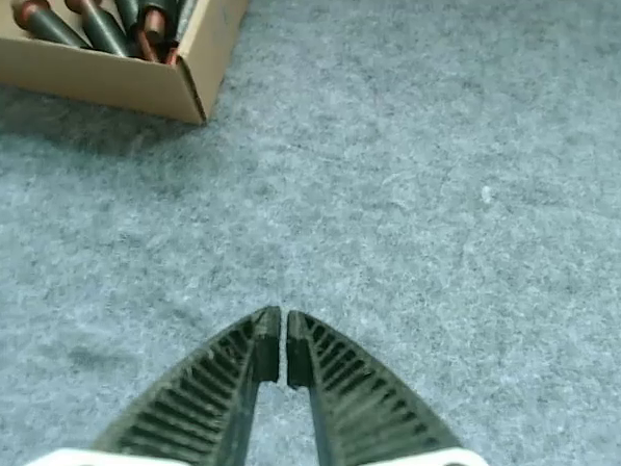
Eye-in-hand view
The 3D distance between the surface at (531, 332) and the surface at (155, 338) comes to 17 centimeters.
Measured from the camera, the farther of the surface at (357, 24) and the surface at (499, 459) is the surface at (357, 24).
From the surface at (357, 24) to the surface at (499, 459) it is 23 centimeters.
